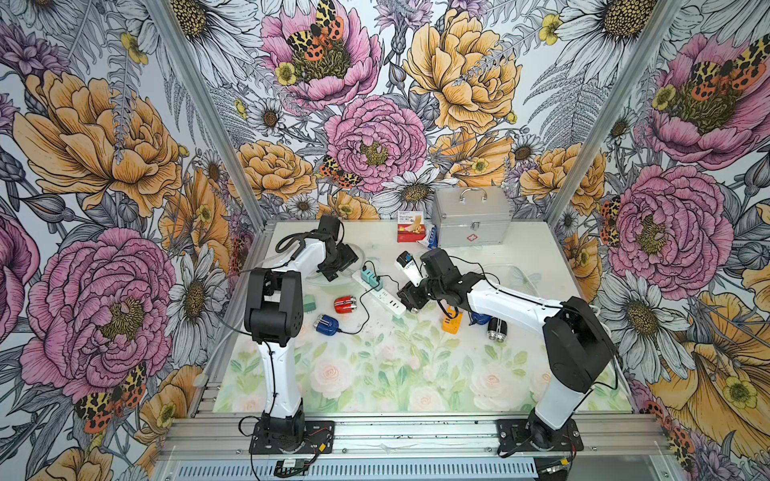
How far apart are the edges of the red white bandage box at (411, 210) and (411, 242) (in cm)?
14.0
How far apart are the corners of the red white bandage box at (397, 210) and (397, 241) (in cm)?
13.8
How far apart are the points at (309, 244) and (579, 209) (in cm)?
95.5
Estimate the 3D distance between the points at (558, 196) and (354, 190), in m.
0.785
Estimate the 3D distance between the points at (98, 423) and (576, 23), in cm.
137.7
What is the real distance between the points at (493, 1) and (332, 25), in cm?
39.6
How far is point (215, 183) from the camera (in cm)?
96.2
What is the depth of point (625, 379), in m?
0.883
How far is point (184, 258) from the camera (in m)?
0.824
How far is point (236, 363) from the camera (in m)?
0.873
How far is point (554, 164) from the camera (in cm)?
108.2
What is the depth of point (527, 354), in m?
0.893
